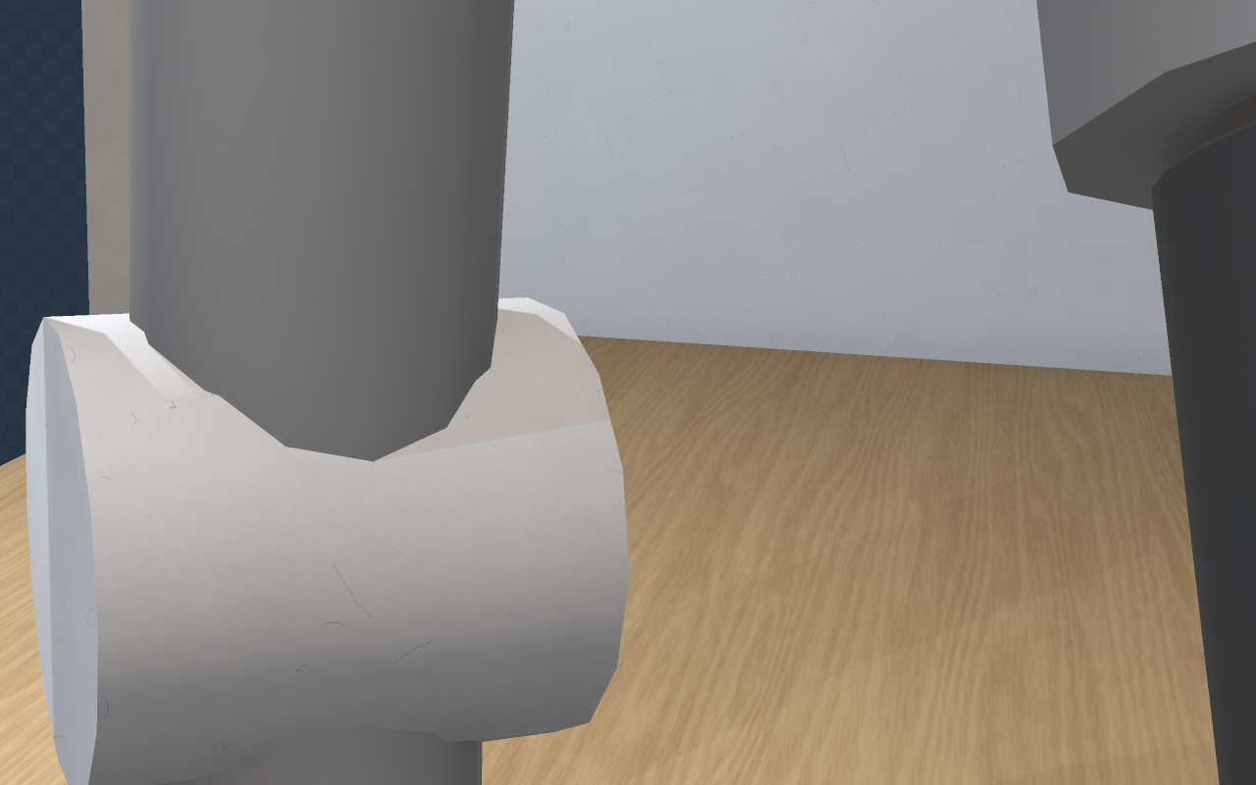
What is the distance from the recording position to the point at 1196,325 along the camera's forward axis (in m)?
0.138

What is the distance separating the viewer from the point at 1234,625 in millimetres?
135

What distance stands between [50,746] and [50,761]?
0.016 metres

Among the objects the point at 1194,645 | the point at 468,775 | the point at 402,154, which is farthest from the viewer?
the point at 1194,645

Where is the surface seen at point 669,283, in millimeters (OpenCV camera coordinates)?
(34, -90, 1623)

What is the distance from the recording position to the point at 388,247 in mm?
416

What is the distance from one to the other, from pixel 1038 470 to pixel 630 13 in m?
0.549

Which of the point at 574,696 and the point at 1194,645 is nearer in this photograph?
the point at 574,696

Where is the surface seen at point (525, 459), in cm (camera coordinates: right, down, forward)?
(-2.3, 1.5, 44.2)

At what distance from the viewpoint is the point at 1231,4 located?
0.121 m

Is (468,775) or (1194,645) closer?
(468,775)

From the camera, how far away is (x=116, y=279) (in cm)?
285.6

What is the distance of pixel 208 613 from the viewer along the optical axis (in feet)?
1.350

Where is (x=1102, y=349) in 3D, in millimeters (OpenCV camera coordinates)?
(377, -34, 1570)

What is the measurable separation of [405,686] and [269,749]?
34 millimetres

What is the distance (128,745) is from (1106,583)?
2.299 ft

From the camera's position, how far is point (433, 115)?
0.414 meters

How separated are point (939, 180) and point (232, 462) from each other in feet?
3.965

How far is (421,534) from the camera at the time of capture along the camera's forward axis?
43.0 cm

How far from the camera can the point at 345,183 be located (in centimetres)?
40.9

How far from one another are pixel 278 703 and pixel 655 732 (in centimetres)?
39.6

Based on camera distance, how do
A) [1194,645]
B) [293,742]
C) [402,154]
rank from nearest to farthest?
[402,154] → [293,742] → [1194,645]
